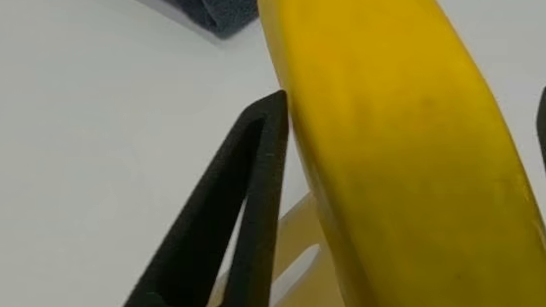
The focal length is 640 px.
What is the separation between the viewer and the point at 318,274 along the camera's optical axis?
266 millimetres

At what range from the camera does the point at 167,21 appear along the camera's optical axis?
35.9cm

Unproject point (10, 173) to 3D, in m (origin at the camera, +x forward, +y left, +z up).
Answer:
(0.306, 0.117, -0.009)

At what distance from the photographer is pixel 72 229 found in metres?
0.286

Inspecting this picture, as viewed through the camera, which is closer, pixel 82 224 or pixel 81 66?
pixel 82 224

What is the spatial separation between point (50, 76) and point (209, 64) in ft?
0.262

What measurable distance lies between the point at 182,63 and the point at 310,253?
129 mm

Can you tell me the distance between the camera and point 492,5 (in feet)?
1.166

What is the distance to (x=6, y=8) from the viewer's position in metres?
0.373

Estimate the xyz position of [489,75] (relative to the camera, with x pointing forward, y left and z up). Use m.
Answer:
(0.326, -0.115, 0.042)

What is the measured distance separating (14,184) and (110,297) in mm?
76

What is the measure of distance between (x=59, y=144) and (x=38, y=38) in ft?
0.250

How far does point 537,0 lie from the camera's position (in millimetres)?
355

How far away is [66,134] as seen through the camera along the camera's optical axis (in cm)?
31.7

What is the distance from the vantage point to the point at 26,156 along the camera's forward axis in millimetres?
311
